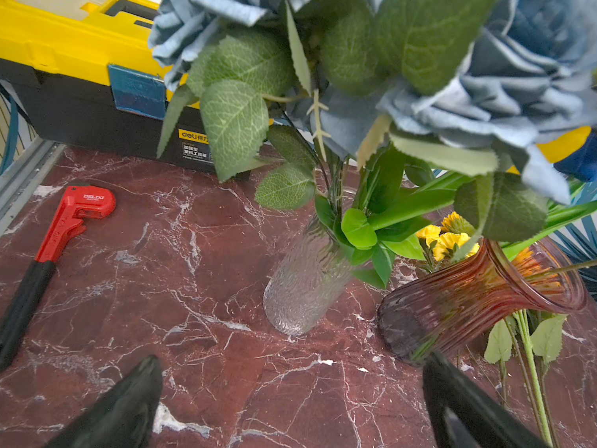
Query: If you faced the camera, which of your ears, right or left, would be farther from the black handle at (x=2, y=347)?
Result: left
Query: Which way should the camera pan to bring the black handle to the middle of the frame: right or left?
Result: left
